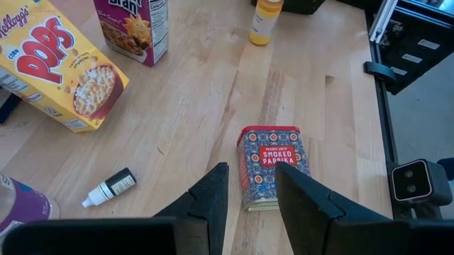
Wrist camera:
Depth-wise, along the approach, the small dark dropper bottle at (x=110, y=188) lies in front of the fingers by 3 inches.
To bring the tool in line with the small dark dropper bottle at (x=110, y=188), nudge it left.
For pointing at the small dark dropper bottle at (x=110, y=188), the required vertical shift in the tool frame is down.
